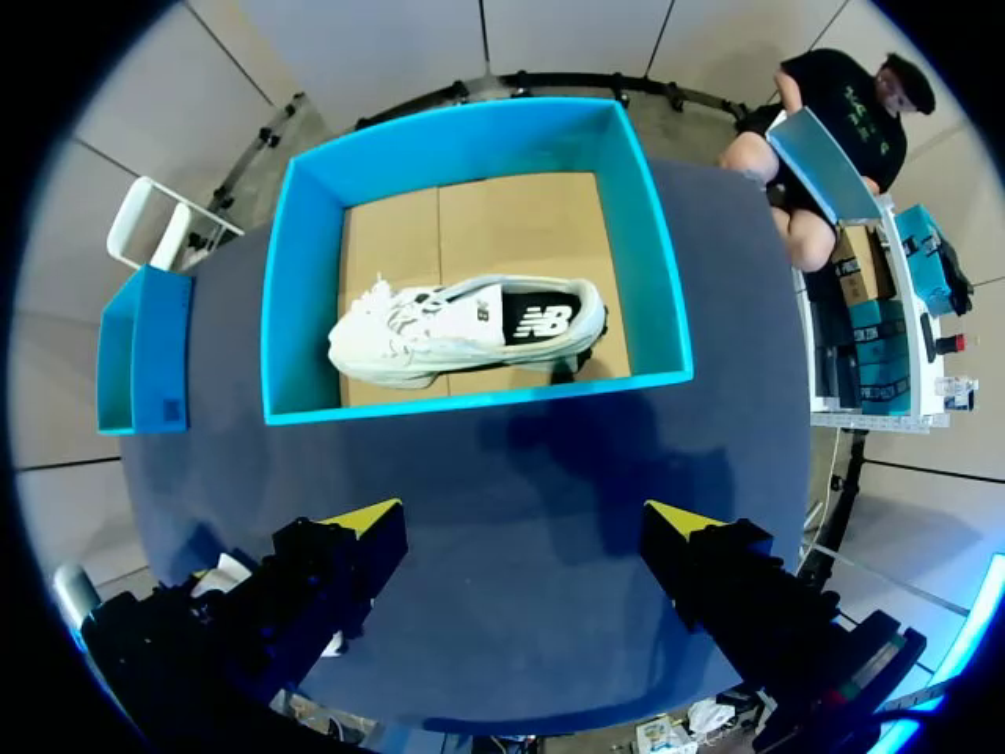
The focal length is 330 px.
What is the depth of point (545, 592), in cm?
36.7
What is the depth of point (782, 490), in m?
0.370
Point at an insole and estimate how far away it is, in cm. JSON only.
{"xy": [536, 318], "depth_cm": 32.7}
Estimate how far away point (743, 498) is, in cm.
37.0
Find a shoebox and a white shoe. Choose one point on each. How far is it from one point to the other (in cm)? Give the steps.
Shoebox: at (451, 150), depth ≈ 30.6 cm
White shoe: at (399, 338), depth ≈ 28.5 cm
Offset across the image ≈ 23.3 cm
Depth offset = 30.6 − 28.5 = 2.1 cm
Total distance = √(offset across the image² + depth offset²) = √(23.3² + 2.1²) = 23.4 cm
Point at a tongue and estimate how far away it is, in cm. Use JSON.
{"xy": [473, 318], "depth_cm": 26.9}
